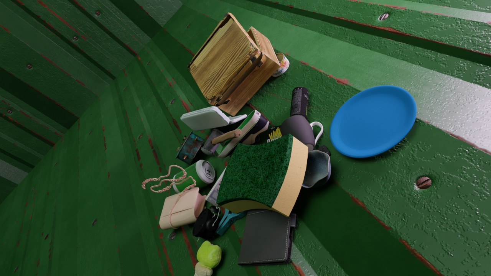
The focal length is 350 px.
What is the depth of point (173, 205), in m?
1.087
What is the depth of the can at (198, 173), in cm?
122.4
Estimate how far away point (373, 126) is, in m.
0.892
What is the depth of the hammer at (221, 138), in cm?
118.2
